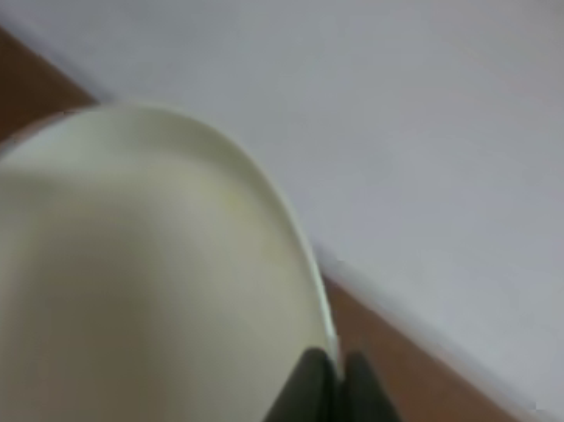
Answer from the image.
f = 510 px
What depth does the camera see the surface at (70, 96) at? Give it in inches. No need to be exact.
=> 21 in
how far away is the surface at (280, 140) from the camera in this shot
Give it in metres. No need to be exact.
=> 0.54 m
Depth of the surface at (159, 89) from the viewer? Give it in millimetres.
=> 549 mm
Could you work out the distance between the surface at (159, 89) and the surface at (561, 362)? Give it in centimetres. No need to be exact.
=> 56 cm
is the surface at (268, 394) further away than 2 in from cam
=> yes
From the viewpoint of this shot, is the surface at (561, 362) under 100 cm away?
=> yes
